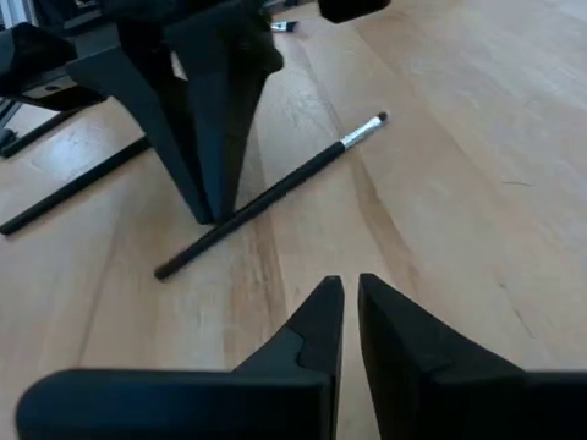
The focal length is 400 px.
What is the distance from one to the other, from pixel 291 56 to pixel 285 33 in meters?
0.055

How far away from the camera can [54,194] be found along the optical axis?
0.210m

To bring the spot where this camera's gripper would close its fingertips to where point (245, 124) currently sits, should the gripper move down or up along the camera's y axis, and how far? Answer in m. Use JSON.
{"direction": "up", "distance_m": 0.061}

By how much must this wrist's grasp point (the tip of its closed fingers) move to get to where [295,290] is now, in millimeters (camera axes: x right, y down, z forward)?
(-14, 7, 35)

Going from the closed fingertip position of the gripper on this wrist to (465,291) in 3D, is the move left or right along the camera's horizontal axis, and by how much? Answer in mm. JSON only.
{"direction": "right", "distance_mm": 44}

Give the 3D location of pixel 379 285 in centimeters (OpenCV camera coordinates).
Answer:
(2.1, 1.6, 9.7)

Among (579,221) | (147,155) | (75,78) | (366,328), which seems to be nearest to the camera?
(366,328)

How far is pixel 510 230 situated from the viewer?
0.479ft

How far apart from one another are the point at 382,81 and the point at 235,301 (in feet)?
0.577

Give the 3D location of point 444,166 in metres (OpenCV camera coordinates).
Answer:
(0.070, -0.024, 0.179)

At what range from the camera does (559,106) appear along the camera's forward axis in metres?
0.197

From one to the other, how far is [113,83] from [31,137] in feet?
0.487

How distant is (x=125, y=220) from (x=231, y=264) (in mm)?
67

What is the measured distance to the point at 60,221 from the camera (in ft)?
0.654

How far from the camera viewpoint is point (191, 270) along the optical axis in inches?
6.29

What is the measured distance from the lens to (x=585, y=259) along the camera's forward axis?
0.131 meters

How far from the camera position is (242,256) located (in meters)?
0.161

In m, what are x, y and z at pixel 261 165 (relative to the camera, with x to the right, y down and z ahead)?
(-0.017, -0.028, 0.205)

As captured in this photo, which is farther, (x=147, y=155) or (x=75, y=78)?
(x=147, y=155)

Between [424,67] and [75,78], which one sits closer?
[75,78]

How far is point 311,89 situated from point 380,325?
20.6 centimetres

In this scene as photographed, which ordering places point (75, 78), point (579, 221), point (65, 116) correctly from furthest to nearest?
point (65, 116) > point (75, 78) > point (579, 221)

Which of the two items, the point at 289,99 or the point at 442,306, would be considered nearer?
the point at 442,306

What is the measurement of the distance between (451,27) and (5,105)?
0.362m

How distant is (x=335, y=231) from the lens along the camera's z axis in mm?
161

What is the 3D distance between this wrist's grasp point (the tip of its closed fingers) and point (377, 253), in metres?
0.045

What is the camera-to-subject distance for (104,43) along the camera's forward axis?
160mm
